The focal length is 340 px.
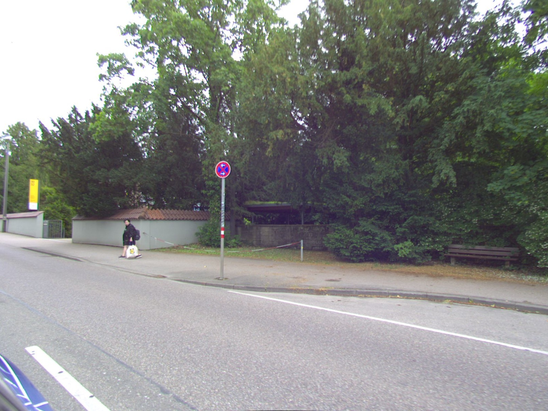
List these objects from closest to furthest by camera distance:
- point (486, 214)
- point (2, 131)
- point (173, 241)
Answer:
point (486, 214) < point (173, 241) < point (2, 131)

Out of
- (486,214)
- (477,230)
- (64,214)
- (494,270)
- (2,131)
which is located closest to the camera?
(494,270)

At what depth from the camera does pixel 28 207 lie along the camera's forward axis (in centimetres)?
3408

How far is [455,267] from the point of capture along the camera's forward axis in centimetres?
1032

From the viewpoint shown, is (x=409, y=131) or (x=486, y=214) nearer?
(x=486, y=214)

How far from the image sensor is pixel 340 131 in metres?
12.3

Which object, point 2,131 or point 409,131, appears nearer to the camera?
point 409,131

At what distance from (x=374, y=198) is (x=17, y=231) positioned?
113ft

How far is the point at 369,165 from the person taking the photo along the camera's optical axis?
42.7ft

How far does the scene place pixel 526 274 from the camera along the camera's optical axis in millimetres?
8979

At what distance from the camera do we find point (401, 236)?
39.0 feet

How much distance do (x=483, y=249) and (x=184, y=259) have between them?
34.9 ft

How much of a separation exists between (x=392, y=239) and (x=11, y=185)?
151ft

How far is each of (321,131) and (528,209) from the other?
21.8ft

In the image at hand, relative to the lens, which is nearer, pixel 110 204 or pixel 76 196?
pixel 110 204

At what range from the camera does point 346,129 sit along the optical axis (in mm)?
12670

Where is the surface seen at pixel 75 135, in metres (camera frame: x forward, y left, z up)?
(19.49, 11.11, 3.83)

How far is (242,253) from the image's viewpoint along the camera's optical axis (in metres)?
15.0

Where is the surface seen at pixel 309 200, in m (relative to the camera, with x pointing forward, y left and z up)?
(14.98, -1.58, 0.22)

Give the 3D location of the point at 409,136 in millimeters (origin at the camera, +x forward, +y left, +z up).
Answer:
(12915, -5183, 2569)

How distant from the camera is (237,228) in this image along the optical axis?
2121 centimetres

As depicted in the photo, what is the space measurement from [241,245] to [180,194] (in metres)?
5.51

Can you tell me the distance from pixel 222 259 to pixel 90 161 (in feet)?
32.0
